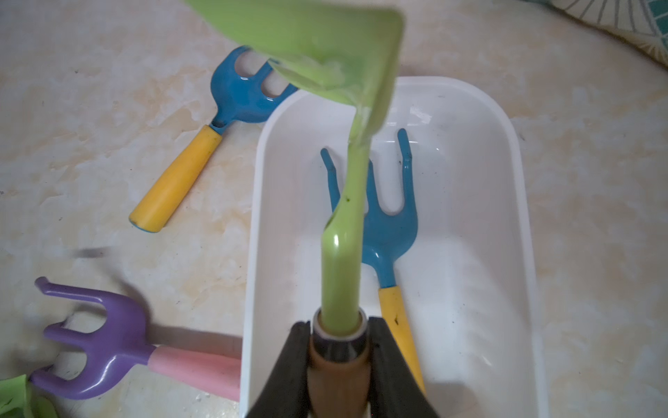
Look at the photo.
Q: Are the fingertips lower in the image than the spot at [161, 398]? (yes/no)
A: No.
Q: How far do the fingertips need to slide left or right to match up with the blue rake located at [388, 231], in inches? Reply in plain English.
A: 1.7 inches to the right, more or less.
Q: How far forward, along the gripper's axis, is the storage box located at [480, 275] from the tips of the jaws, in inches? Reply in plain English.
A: That'd be 3.0 inches.
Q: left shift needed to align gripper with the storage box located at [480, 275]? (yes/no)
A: No
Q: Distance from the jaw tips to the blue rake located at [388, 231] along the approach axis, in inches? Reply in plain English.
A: Approx. 3.9 inches.
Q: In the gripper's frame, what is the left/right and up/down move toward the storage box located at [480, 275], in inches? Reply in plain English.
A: Shift 4.3 inches to the right and 1.4 inches down.
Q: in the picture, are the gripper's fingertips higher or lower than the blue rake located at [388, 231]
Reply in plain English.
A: In the picture, the gripper's fingertips appear lower than the blue rake located at [388, 231].
